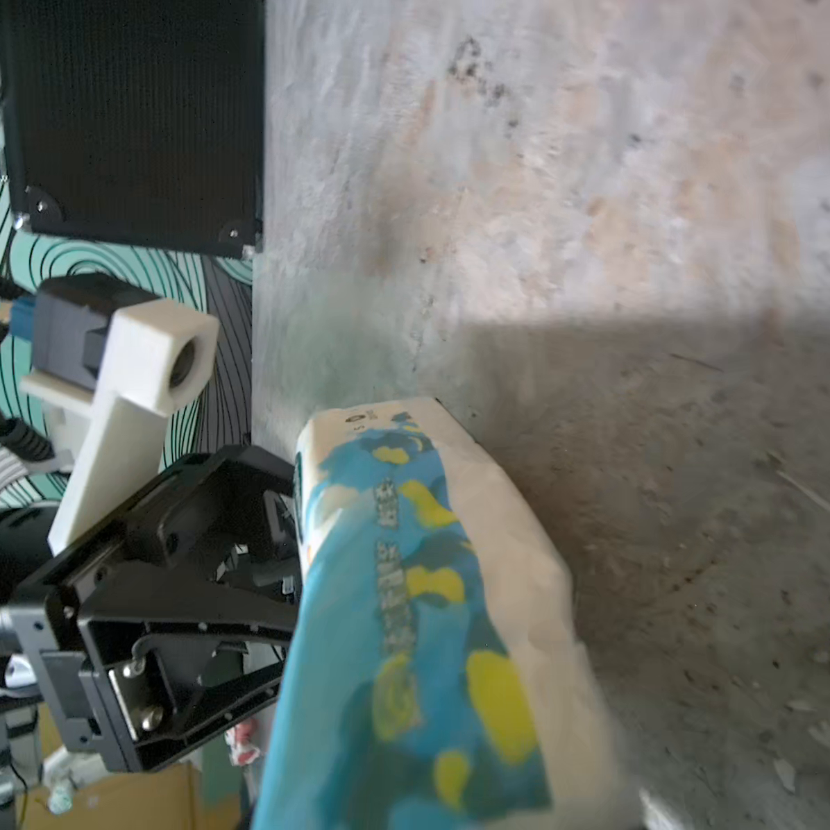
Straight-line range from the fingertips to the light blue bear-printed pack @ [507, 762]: 1.6 inches.
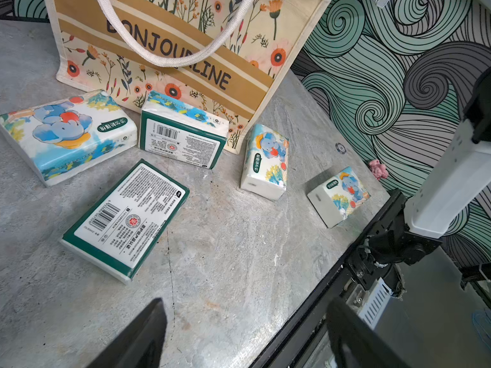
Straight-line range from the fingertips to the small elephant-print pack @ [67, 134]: 13.2 inches.
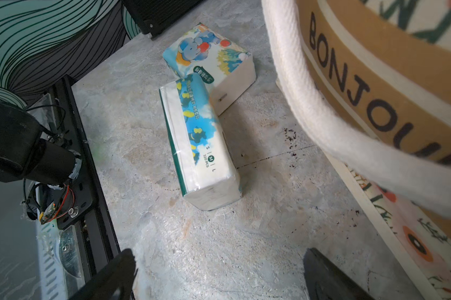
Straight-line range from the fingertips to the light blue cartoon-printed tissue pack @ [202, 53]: 11.2 inches.
